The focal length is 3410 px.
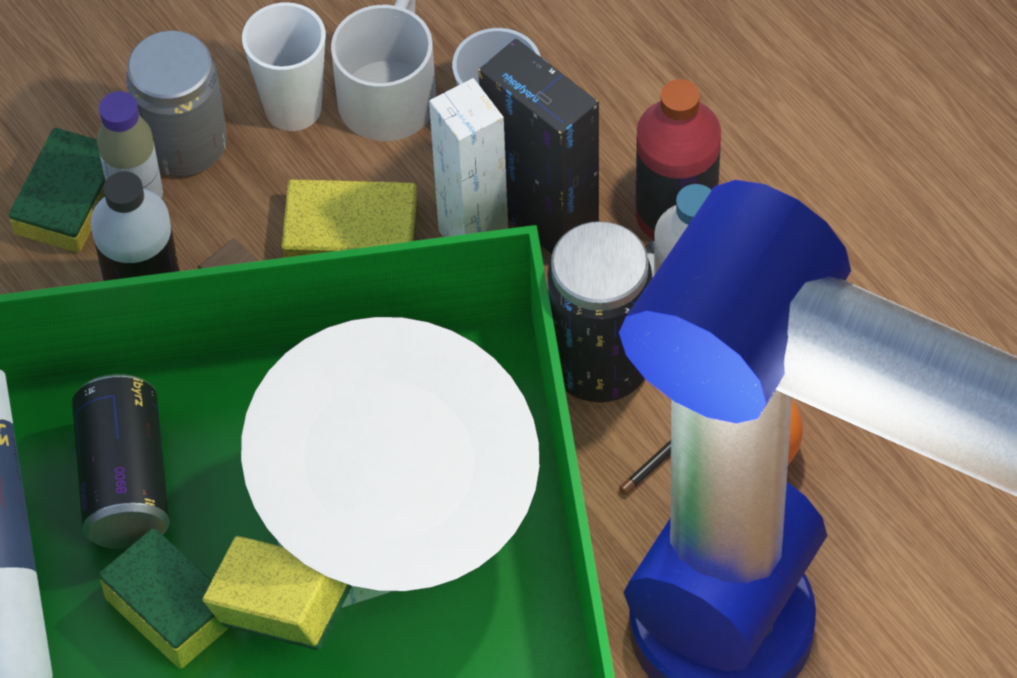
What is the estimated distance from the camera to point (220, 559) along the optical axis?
102.83 inches

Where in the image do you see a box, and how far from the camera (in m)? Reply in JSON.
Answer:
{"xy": [468, 161], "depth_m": 2.624}

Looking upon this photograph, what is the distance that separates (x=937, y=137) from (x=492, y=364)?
471 millimetres

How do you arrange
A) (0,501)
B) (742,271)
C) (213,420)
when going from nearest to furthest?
1. (742,271)
2. (0,501)
3. (213,420)

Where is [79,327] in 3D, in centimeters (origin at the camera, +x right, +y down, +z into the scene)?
(-33.3, -0.9, 264.6)

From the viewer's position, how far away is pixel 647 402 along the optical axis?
2.68m

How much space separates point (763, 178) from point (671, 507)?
47.2 cm

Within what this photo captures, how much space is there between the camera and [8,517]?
251.0cm

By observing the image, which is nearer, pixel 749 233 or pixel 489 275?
pixel 749 233

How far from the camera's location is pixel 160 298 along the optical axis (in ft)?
8.62

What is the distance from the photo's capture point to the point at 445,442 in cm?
255.8

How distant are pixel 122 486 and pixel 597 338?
376mm

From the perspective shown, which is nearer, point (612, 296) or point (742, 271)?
point (742, 271)

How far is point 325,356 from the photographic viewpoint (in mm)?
2567

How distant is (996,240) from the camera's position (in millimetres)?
2752

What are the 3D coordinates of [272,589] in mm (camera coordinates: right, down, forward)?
(-173, 184, 2499)

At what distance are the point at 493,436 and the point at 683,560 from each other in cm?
20.6

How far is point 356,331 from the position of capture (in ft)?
8.45
